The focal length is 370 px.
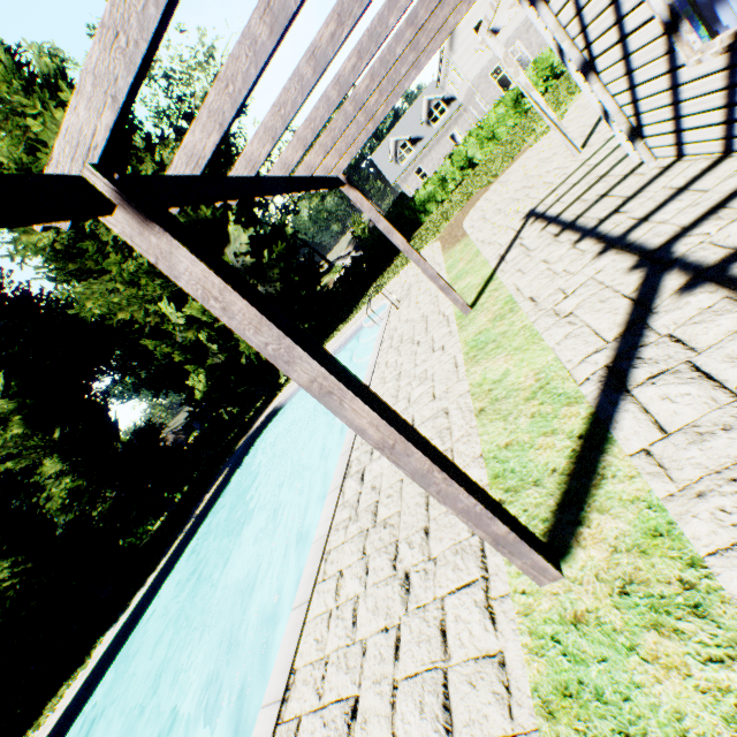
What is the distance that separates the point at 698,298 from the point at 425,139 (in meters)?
46.0

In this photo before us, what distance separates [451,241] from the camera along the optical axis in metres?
12.6

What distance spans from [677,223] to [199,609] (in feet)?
50.0

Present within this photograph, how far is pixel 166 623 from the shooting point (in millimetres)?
11250

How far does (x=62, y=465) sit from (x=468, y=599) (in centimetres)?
2523

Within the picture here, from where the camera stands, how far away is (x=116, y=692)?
379 inches

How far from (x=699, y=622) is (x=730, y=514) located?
0.52m

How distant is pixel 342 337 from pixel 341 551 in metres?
13.3

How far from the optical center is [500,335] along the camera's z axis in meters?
4.84

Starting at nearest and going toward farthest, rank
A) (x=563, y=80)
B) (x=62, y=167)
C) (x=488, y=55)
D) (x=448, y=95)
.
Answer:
(x=62, y=167)
(x=563, y=80)
(x=488, y=55)
(x=448, y=95)

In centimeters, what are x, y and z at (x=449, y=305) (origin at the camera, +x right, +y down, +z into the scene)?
(166, -128, 752)

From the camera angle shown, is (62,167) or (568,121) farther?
(568,121)

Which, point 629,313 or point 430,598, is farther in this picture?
point 629,313

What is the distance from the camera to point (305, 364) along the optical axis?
1.70m

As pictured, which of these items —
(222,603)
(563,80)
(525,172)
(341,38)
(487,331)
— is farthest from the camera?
(563,80)

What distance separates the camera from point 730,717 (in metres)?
1.32

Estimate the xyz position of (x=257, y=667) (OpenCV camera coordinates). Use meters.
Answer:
(-2.61, 7.01, 8.65)

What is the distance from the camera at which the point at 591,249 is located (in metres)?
4.54

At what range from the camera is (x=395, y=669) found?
2531 mm

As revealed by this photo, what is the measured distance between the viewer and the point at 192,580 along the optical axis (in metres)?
12.5

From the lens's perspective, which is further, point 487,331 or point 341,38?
point 487,331

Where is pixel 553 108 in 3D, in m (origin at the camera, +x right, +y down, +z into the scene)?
(7.86, -11.04, 15.67)

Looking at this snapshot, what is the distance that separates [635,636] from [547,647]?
44cm
